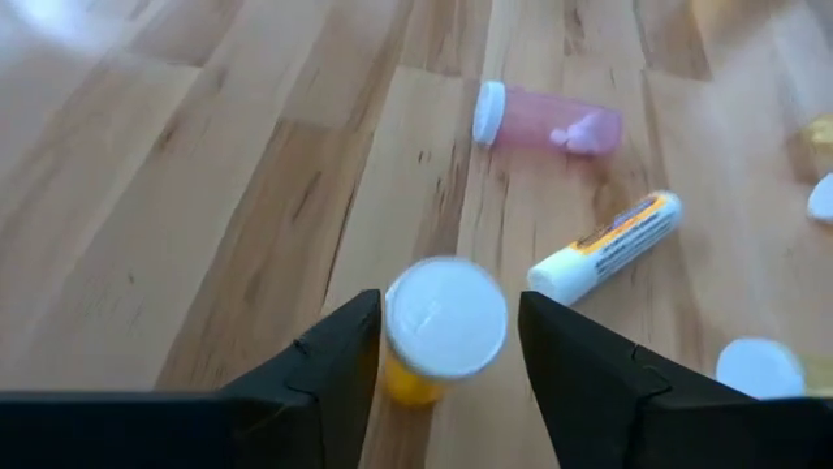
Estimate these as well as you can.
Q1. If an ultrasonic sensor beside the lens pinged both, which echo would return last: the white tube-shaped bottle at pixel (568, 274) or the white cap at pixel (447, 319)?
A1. the white tube-shaped bottle

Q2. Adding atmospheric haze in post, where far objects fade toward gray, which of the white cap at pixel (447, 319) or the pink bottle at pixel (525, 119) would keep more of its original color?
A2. the white cap

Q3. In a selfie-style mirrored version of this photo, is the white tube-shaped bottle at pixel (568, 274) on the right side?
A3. no

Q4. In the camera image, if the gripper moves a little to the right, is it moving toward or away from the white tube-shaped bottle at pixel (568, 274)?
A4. toward

